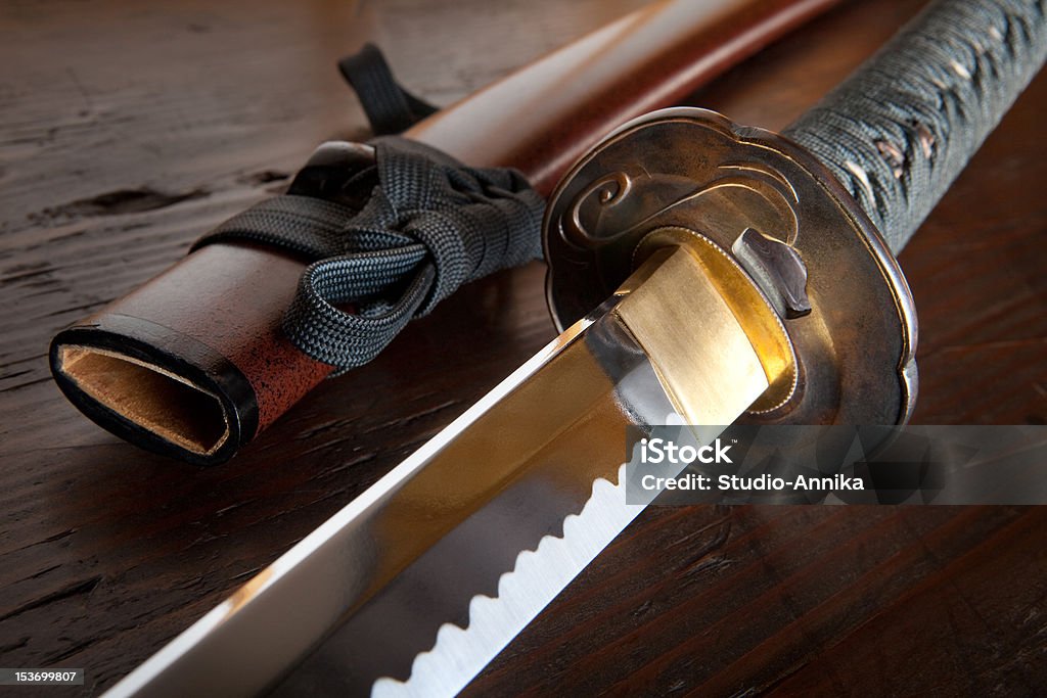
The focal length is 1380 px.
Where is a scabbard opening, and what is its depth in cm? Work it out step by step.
Location: (147, 398)
Opposite edges: (59, 352), (227, 437)
Apparent span = sqrt((227 - 59)**2 + (437 - 352)**2) = 188 px
True span ~ 3.5 cm
Distance from the camera = focal length * true span / apparent span = 1380 * 3.5 / 188 = 25.7 cm
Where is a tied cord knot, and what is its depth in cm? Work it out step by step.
Location: (392, 246)
Opposite edges: (193, 246), (539, 195)
Apparent span = sqrt((539 - 193)**2 + (246 - 195)**2) = 350 px
True span ~ 7.0 cm
Distance from the camera = focal length * true span / apparent span = 1380 * 7.0 / 350 = 27.6 cm
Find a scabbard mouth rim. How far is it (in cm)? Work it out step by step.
Location: (173, 376)
Opposite edges: (49, 351), (251, 436)
Apparent span = sqrt((251 - 49)**2 + (436 - 351)**2) = 219 px
True span ~ 4.0 cm
Distance from the camera = focal length * true span / apparent span = 1380 * 4.0 / 219 = 25.2 cm
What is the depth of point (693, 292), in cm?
24.6
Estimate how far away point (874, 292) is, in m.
0.24
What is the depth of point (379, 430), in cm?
27.6
